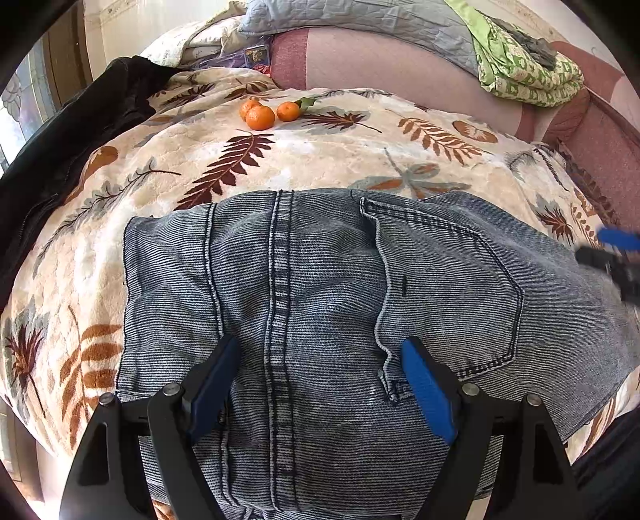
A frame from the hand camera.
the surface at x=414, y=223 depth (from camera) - 141 millimetres
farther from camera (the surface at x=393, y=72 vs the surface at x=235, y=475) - the surface at x=393, y=72
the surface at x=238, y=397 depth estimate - 89 millimetres
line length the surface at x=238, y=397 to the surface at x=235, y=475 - 34 millimetres
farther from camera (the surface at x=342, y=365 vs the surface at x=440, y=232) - the surface at x=440, y=232
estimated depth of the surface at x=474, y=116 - 454 millimetres
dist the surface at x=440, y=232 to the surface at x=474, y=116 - 606 millimetres
